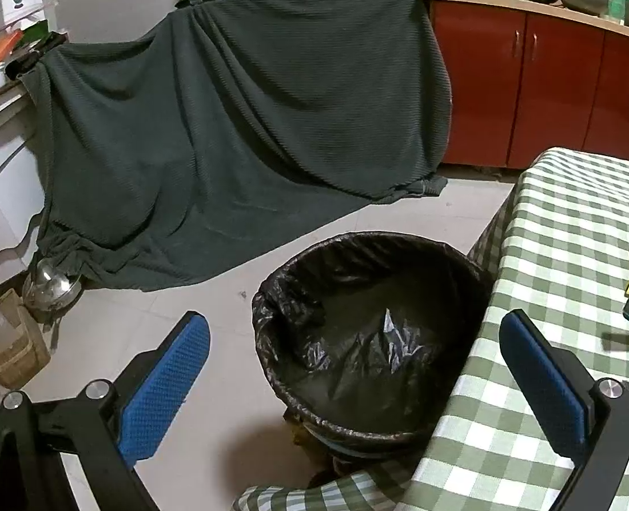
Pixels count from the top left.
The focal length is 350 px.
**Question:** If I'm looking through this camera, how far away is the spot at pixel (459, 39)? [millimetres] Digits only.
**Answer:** 965

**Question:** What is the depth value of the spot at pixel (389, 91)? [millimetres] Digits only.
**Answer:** 1141

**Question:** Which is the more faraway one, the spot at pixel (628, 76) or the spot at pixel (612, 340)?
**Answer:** spot at pixel (628, 76)

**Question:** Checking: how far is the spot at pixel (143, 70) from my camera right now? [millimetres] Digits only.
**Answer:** 1177

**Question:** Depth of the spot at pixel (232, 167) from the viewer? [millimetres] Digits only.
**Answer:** 1359

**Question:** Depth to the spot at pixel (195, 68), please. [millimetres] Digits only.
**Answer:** 1205

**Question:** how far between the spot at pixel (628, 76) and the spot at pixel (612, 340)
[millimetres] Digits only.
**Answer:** 1369

